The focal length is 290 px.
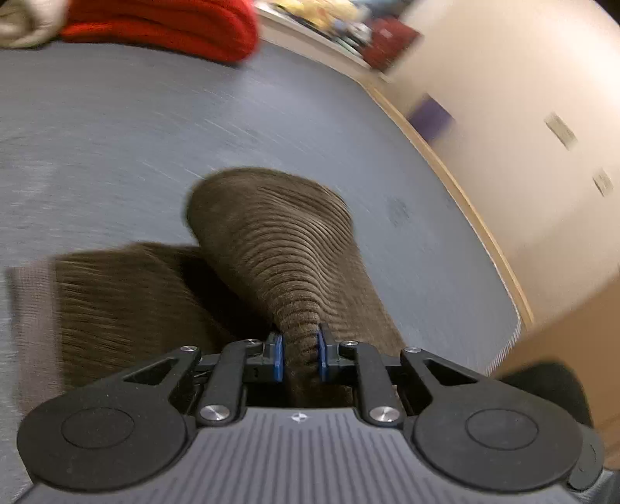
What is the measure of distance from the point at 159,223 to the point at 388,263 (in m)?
0.36

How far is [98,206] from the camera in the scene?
0.835 ft

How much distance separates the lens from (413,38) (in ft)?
3.64

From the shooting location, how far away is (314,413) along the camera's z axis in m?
0.06

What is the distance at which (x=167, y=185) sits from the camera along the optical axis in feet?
1.06

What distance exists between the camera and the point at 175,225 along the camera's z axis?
0.978 feet

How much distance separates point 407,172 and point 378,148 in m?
0.12

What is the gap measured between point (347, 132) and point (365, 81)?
899 millimetres

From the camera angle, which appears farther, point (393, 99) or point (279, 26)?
point (393, 99)

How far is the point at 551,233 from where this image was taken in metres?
0.99

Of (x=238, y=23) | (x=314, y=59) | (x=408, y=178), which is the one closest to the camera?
(x=238, y=23)

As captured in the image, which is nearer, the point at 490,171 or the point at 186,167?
the point at 186,167

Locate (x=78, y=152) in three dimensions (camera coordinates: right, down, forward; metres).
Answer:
(-0.290, -0.138, 0.269)

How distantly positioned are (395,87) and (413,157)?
0.81 metres

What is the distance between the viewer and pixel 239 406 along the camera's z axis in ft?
0.22

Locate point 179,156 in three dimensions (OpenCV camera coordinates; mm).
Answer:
(-174, -144, 361)

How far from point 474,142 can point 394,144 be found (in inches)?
27.80

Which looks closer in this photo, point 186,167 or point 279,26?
point 186,167

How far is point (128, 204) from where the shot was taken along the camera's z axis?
0.28m

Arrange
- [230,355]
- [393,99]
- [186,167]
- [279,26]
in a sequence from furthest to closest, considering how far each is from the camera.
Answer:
1. [393,99]
2. [279,26]
3. [186,167]
4. [230,355]

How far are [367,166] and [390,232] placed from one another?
21.5cm

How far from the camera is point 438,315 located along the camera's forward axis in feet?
1.55

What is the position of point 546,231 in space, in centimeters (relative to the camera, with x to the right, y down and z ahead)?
(114.8, -13.5, 101.3)
